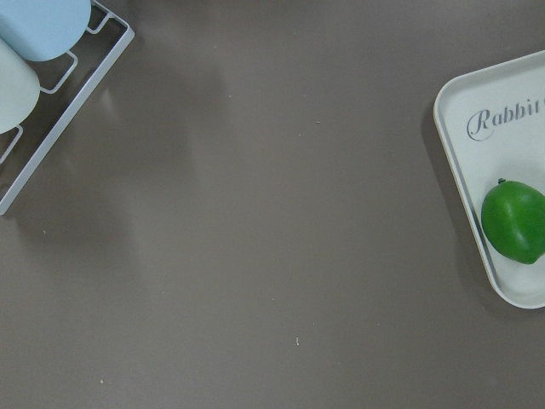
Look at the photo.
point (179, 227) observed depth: 38.4 centimeters.
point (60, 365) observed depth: 37.9 centimeters.
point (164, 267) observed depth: 38.2 centimeters.
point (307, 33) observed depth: 39.3 centimeters.
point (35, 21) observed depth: 29.6 centimeters.
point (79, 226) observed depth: 38.9 centimeters.
